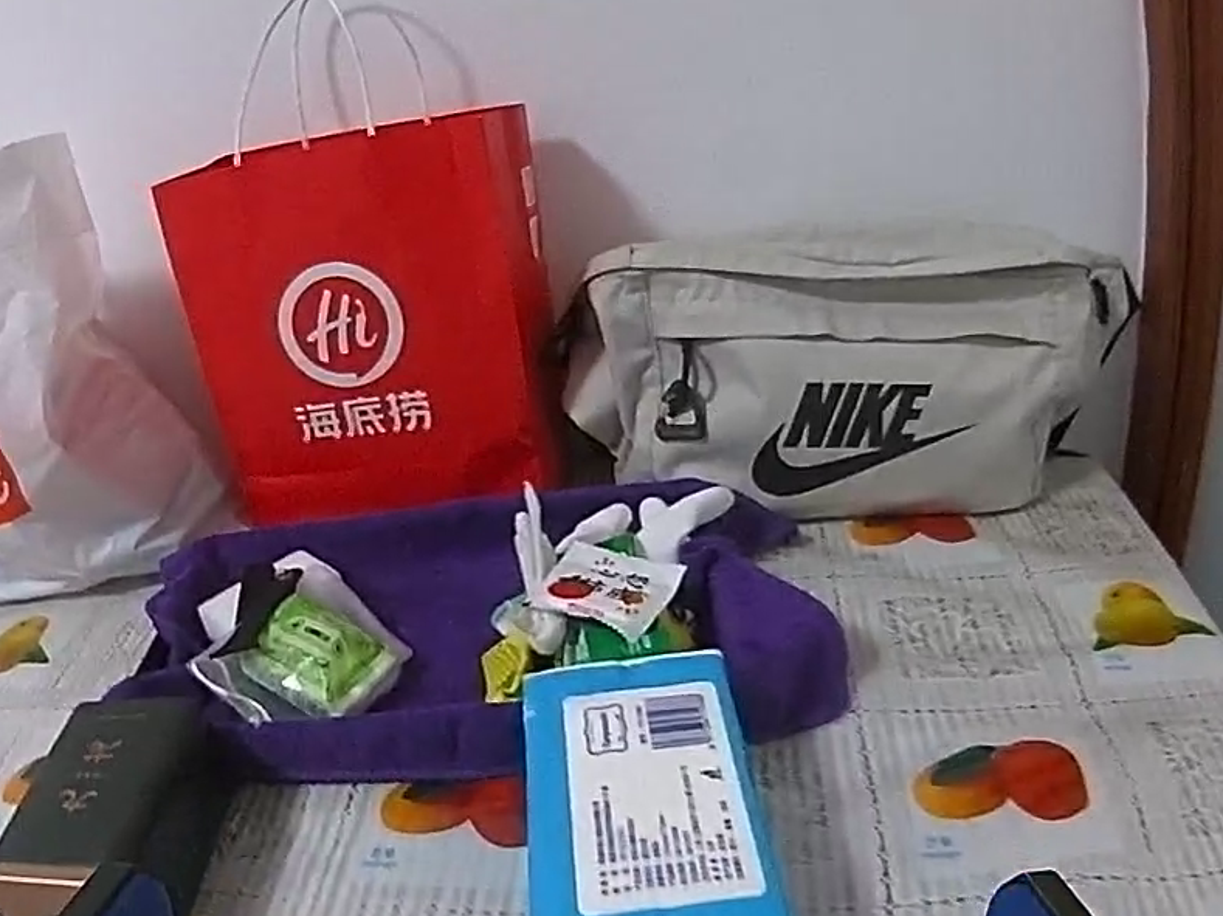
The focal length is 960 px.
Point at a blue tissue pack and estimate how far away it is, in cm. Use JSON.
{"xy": [658, 912], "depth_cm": 31.0}
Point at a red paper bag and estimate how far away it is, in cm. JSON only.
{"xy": [366, 296], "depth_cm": 57.2}
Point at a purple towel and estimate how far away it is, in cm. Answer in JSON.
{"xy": [434, 569], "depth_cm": 61.0}
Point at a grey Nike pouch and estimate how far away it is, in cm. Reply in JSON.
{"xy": [831, 372], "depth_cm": 56.2}
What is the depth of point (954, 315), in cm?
55.8
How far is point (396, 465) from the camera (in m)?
0.637
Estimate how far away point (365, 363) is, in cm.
59.7
